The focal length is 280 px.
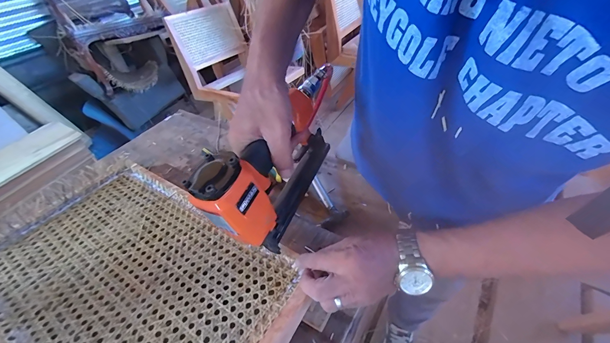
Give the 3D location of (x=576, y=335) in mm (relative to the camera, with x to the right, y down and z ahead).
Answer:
(900, 543, 933)

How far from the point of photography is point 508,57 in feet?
0.552

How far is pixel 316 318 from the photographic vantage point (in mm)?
421

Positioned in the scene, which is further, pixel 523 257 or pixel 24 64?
pixel 24 64

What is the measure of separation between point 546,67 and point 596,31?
31 mm

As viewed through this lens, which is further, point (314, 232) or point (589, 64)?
point (314, 232)

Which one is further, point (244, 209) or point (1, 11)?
point (1, 11)

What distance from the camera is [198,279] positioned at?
38.6 centimetres

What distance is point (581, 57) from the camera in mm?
157

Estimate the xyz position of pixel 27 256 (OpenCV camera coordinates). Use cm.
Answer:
(-42.0, 12.9, 42.7)

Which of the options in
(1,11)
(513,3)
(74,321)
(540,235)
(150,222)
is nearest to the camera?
(513,3)

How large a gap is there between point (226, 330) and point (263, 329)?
0.153 feet

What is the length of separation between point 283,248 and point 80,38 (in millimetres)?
2018

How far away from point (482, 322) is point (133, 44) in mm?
2423

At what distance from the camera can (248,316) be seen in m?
0.347

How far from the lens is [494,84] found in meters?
0.184

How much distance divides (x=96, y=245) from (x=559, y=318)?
1.385m

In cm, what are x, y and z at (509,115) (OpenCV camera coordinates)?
(14.2, -3.9, 19.5)

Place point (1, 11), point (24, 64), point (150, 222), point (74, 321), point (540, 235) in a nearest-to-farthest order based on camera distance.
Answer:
point (540, 235), point (74, 321), point (150, 222), point (1, 11), point (24, 64)

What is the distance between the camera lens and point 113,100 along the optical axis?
1905 millimetres

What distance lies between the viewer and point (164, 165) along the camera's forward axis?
631mm

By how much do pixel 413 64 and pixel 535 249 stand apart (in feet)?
0.751

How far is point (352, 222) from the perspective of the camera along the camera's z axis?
21.58 inches
